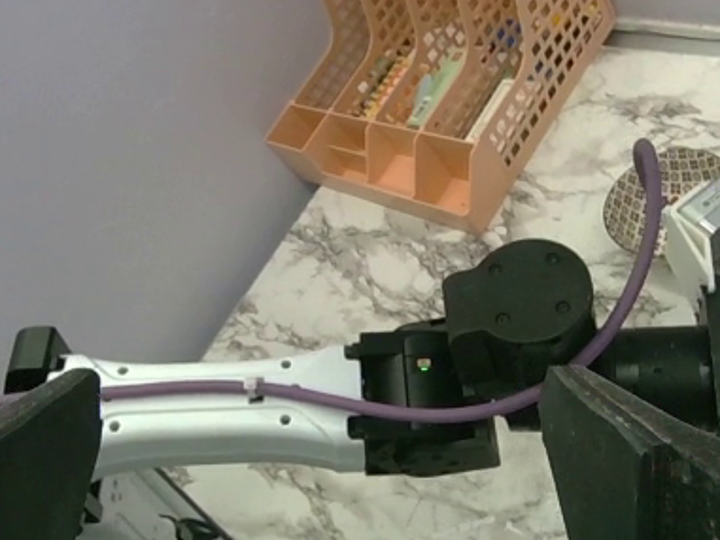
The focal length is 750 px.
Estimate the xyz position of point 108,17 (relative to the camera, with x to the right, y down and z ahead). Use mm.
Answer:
(-274, -275, 810)

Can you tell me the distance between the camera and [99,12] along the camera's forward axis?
802mm

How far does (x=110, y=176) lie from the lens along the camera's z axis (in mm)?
863

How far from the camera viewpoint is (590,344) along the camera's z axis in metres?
0.358

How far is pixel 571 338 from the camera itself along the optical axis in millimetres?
346

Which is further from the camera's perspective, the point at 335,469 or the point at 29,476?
the point at 335,469

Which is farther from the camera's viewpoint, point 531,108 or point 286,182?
point 286,182

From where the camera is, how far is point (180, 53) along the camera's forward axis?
0.878 meters

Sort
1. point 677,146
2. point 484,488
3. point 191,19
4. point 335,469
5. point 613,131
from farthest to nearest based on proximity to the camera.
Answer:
point 191,19 → point 613,131 → point 677,146 → point 484,488 → point 335,469

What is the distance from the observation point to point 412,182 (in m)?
0.854

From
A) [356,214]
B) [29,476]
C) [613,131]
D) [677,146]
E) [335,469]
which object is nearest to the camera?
[29,476]

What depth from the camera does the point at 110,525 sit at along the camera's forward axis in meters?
0.538

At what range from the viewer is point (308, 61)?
1.004 m

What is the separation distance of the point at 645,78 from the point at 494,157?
0.192m

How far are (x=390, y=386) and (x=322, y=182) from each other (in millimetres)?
637

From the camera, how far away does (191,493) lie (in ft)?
2.833

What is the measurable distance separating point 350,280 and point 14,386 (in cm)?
51.6

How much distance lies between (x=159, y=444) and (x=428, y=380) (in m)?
0.151

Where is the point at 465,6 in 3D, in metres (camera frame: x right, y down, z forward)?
(0.115, -0.287, 0.815)

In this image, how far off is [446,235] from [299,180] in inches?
11.02

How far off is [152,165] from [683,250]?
2.162ft

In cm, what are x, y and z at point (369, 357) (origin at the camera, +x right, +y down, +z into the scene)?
(0.5, 4.8, 41.0)

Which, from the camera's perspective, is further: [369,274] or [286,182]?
[286,182]
